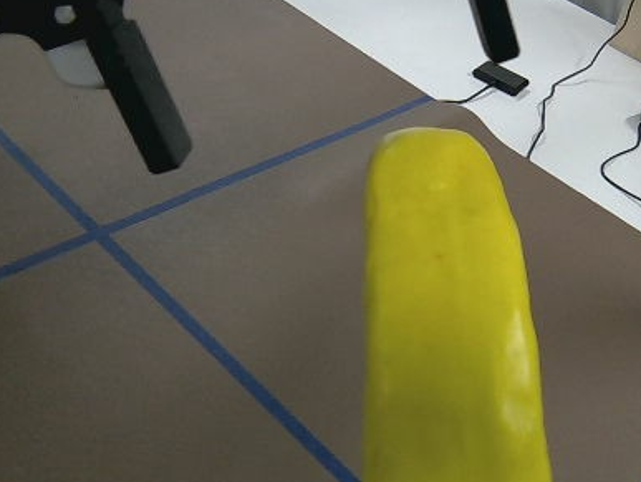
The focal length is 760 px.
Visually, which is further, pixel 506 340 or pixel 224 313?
pixel 224 313

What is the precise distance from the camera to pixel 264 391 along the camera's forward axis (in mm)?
495

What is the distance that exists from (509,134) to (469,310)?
88.8 cm

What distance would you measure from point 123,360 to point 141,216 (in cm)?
14.0

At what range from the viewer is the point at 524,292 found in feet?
0.50

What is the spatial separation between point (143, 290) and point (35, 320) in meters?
0.07

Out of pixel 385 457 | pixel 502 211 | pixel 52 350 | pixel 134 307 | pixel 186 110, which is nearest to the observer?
pixel 385 457

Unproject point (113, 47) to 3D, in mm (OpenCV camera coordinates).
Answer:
(-57, -54, 217)

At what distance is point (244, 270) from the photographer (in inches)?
22.58

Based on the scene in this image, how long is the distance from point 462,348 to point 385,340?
0.01 m

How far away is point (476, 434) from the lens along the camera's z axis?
13.4 cm

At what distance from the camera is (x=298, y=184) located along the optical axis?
660 millimetres

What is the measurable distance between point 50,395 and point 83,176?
211 millimetres

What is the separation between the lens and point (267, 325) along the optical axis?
1.762 ft

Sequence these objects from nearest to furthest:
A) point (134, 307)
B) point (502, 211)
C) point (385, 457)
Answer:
1. point (385, 457)
2. point (502, 211)
3. point (134, 307)

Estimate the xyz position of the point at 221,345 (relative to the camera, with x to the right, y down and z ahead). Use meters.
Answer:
(-0.065, 0.069, 0.517)

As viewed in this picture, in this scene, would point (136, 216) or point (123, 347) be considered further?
point (136, 216)

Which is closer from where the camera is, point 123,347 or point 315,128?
point 123,347

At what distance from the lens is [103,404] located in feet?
1.54

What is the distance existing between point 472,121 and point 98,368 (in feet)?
1.52

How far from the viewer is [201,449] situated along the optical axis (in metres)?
0.46

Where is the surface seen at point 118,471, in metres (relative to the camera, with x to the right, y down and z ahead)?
(-0.112, 0.128, 0.440)

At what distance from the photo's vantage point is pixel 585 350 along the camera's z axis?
567 mm
